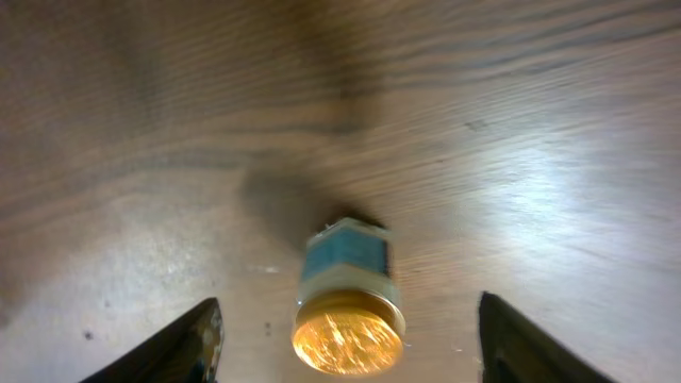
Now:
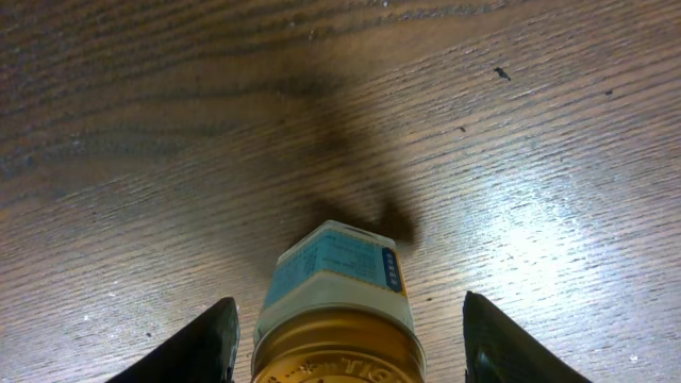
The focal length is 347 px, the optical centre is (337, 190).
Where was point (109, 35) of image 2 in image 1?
[189, 89]
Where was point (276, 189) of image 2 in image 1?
[307, 195]
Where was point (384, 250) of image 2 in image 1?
[382, 243]
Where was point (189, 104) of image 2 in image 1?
[246, 137]
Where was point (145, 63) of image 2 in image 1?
[214, 108]
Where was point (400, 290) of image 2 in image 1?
[390, 275]
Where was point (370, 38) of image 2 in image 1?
[378, 98]
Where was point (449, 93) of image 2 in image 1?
[435, 137]
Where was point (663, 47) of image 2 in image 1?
[595, 113]
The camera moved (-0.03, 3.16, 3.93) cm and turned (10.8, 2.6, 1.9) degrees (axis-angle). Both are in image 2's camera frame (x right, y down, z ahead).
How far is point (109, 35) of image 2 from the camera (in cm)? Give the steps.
In image 1: (189, 89)
Lens distortion: small
With the camera's turn undone = (189, 89) rotated by (-10.8, -2.6, -1.9) degrees = (173, 161)
Disparity in y = 161 - 35 = 126 px
Pixels from centre = 161 - 190 = -29 px
Depth = (focal length · move down - pixels from centre · move ahead) / disparity = (347 · 3.16 - (-29) · 3.93) / 126 = (1096.52 - (-113.97)) / 126 = 1210.49 / 126 = 9.6 cm
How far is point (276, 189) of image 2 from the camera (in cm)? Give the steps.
In image 1: (307, 195)
Lens distortion: small
With the camera's turn undone = (307, 195) rotated by (-10.8, -2.6, -1.9) degrees = (292, 263)
Disparity in y = 263 - 189 = 74 px
Pixels from centre = 263 - 190 = 73 px
Depth = (focal length · move down - pixels from centre · move ahead) / disparity = (347 · 3.16 - 73 · 3.93) / 74 = (1096.52 - 286.89) / 74 = 809.63 / 74 = 10.9 cm
